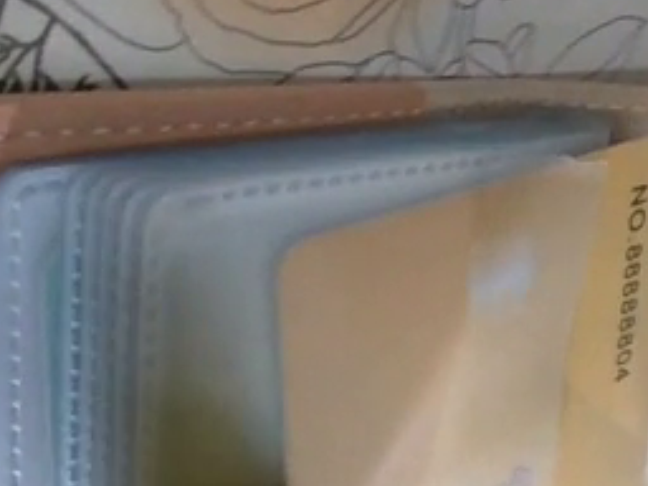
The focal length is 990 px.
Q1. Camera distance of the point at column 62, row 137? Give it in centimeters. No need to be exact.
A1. Approximately 8 cm.

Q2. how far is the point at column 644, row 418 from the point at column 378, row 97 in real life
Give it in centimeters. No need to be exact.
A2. Just about 6 cm.

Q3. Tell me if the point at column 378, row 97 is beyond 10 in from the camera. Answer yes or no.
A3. no

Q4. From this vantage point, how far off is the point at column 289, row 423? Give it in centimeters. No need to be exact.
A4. Estimated at 9 cm.

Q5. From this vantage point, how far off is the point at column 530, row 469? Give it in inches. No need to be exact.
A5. It's about 4 in away.

